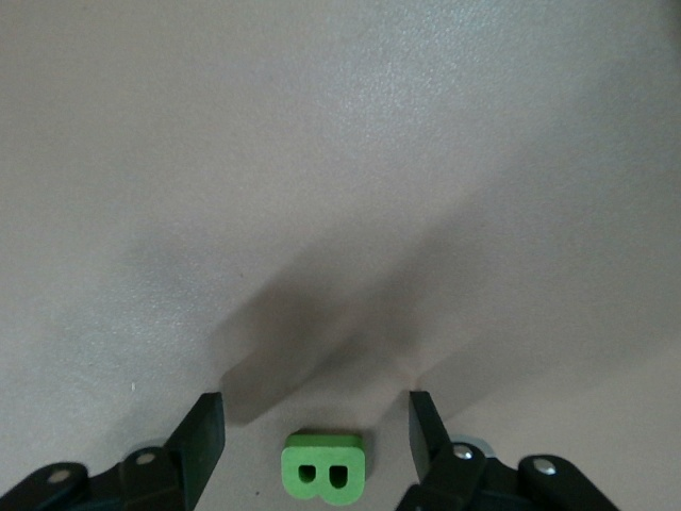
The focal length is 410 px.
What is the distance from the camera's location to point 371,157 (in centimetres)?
14.0

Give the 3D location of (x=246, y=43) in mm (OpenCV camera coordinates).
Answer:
(-32, -71, 135)

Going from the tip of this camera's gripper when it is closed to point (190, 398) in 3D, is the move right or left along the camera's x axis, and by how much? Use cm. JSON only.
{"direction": "left", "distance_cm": 4.7}

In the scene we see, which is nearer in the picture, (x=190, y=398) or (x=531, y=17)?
(x=531, y=17)

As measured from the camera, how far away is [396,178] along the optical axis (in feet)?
0.46

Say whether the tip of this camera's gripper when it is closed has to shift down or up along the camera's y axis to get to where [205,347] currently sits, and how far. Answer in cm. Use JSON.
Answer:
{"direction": "up", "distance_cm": 2.6}

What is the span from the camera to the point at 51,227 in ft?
0.48

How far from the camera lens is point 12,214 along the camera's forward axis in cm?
14.6

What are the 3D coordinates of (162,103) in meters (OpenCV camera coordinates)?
(-0.061, -0.052, 0.138)

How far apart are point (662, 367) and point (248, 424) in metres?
0.16

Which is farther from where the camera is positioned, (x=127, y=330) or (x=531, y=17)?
(x=127, y=330)

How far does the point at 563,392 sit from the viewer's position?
15.2 cm

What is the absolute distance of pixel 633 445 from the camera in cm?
15.5

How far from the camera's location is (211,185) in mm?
143

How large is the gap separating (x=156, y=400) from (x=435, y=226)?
12.3cm

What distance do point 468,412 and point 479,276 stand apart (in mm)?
53

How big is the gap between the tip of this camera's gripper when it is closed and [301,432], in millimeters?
11

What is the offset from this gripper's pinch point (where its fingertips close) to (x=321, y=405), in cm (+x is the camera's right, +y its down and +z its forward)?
(0.3, -0.4, -0.8)

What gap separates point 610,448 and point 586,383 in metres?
0.03

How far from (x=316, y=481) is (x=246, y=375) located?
1.90 inches

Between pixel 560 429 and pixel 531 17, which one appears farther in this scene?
pixel 560 429

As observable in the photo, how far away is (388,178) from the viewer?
0.14 metres

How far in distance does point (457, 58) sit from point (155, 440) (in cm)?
17.7

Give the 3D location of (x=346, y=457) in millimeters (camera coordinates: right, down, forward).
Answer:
(1, 74, 152)

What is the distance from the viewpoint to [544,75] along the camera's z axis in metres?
0.14
